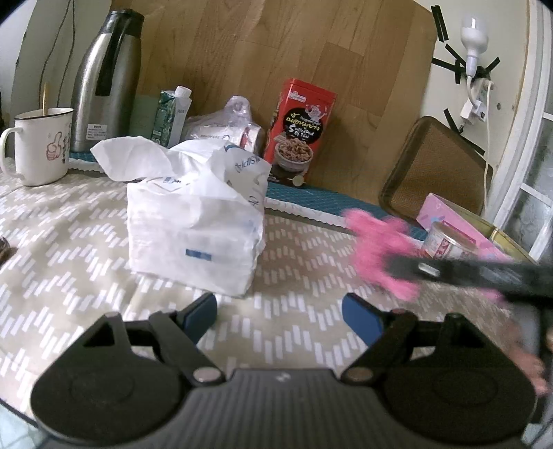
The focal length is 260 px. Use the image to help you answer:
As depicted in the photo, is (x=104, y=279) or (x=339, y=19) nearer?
(x=104, y=279)

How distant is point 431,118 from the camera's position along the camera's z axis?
1.665 feet

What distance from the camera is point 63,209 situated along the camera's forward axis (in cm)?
16.9

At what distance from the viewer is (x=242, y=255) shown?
0.481 ft

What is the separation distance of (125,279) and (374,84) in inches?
22.27

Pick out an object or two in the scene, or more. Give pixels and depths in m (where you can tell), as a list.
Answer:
- brown tray [436,162]: 0.546 m
- red cereal box [301,128]: 0.402 m
- small can [446,242]: 0.286 m
- pink box [449,221]
- steel thermos [107,79]: 0.275 m
- milk carton [171,116]: 0.361 m

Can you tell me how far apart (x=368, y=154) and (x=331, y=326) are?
18.95 inches

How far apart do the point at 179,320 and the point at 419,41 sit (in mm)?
686

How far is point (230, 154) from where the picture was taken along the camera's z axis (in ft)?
0.652

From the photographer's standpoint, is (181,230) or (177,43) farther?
(177,43)

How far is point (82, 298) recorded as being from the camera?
0.370 ft

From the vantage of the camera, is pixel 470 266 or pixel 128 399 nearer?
pixel 128 399

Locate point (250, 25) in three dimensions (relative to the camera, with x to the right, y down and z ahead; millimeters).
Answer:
(-66, -417, 382)

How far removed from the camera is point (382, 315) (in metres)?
0.098

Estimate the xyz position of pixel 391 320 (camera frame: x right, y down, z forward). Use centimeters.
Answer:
(4.5, 3.5, 9.4)

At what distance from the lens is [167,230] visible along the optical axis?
0.137 m

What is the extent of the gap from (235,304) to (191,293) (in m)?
0.029

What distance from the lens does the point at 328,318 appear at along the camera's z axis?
0.173m
